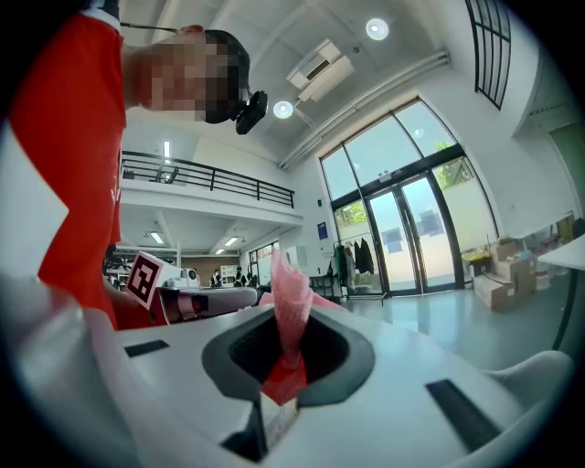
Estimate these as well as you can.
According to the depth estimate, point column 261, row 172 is 4.07 metres from the camera.
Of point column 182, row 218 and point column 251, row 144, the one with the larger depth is point column 251, row 144.
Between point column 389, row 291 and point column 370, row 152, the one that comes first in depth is point column 389, row 291.
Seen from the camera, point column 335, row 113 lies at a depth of 2.95 metres.
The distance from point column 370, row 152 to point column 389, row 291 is 3.43 metres.
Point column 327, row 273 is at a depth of 3.30 metres.
